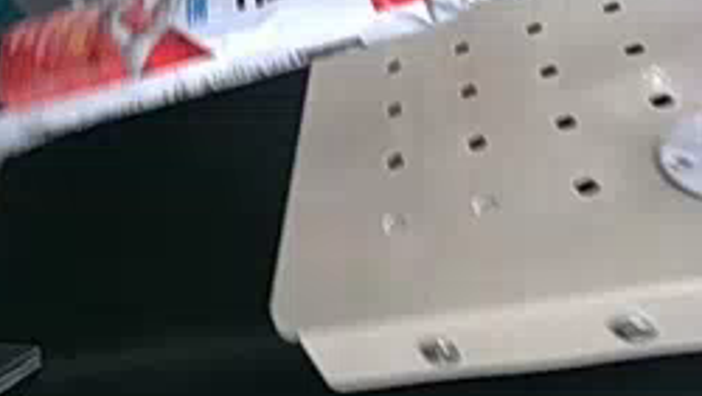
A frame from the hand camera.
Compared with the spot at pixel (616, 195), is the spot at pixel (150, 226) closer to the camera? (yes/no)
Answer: No.
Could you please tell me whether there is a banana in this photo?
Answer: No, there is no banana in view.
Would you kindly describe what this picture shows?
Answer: A pale, flat panel with rows of small holes and a bent front edge sits against a dark background, with part of a white and red printed item at the upper left and part of a round white object at the right edge.
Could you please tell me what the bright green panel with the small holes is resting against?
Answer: The panel with the small holes is actually a pale beige or off-white color, and it is seen against a dark background.
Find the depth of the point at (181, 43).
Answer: ~129 millimeters.
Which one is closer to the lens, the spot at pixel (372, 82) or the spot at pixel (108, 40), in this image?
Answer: The spot at pixel (108, 40).
